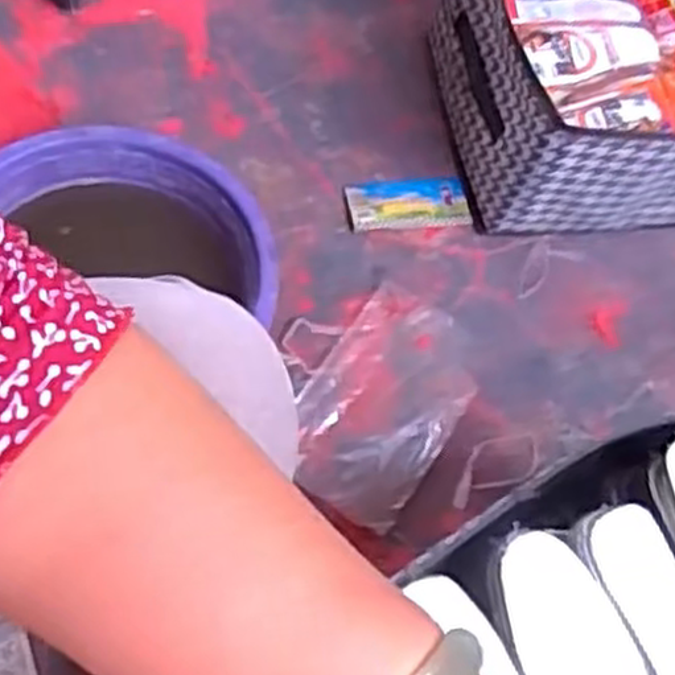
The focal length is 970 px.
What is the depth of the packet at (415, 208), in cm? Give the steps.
Edge pixels: (345, 207), (467, 201)
True size ≈ 12.3 cm
Size in the image = sqrt((467 - 345)^2 + (207 - 201)^2) = 122 px
Distance = focal length * true size / size in the image = 970 * 12.3 / 122 = 97.8 cm
